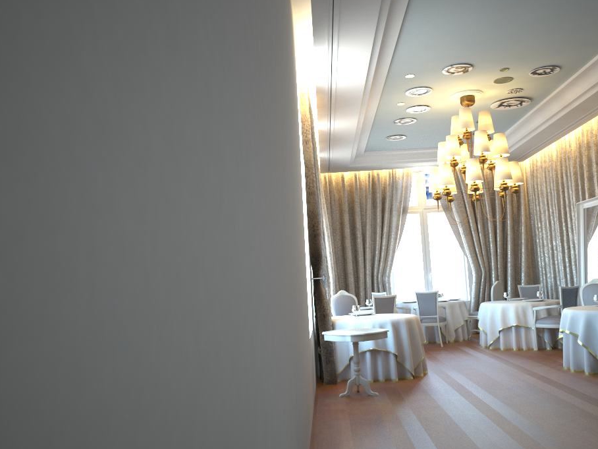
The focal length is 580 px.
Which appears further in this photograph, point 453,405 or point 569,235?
point 569,235

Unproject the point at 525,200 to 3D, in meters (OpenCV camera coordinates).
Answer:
(5.48, -0.58, 14.17)

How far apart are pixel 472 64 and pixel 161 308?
324 inches

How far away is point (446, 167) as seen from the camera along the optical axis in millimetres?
9070

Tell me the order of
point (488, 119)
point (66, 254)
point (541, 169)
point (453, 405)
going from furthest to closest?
point (541, 169) > point (488, 119) > point (453, 405) > point (66, 254)

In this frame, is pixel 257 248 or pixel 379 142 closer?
pixel 257 248

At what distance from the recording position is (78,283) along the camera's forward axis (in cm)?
50

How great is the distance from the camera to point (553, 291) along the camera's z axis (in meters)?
13.0

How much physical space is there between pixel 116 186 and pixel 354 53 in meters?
6.68

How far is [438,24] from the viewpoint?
6824mm

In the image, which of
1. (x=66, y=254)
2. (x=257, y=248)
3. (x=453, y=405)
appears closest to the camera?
(x=66, y=254)

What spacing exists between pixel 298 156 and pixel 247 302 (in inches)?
179

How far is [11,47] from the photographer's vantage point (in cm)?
41

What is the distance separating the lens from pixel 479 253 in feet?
45.9

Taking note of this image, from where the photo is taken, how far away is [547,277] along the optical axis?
1327 cm

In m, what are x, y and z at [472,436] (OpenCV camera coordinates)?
(1.50, 1.82, 5.08)

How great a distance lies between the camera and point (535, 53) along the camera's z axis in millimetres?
7913

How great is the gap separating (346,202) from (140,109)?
1372cm

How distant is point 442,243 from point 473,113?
1079 centimetres

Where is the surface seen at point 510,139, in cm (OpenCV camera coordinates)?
(456, -183, 1255)

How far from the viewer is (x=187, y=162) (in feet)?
3.09

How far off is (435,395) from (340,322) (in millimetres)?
1828

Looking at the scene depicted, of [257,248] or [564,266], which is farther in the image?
[564,266]
